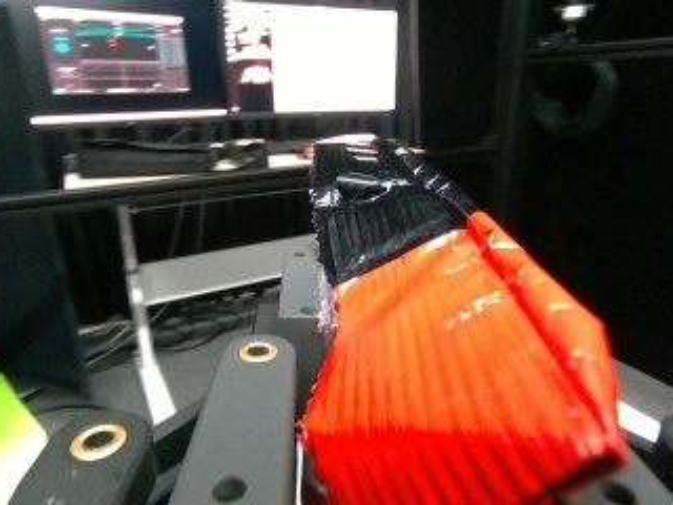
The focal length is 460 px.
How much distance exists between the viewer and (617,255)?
1.232m

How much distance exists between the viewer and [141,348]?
1.492 meters

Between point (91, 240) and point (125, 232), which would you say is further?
point (91, 240)

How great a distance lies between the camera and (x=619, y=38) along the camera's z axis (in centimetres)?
114.5

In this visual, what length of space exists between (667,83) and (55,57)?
1497 mm

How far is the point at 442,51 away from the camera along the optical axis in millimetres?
1280

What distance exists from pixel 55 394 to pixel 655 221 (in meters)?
1.829

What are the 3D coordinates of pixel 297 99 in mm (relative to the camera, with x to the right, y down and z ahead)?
(-134, -521, 1555)

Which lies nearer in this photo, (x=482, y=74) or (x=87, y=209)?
(x=87, y=209)

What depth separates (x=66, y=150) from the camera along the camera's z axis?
1504 mm

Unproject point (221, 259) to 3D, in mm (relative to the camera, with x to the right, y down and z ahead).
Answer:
(-417, 27, 1642)

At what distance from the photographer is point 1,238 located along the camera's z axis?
3.809 feet

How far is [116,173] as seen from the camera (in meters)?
1.021

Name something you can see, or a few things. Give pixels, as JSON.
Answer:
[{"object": "packet", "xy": [455, 356]}]

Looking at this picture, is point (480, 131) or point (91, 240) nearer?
point (480, 131)

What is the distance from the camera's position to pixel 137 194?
90.1 centimetres

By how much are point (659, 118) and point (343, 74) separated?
94.3 centimetres

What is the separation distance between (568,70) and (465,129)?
299mm
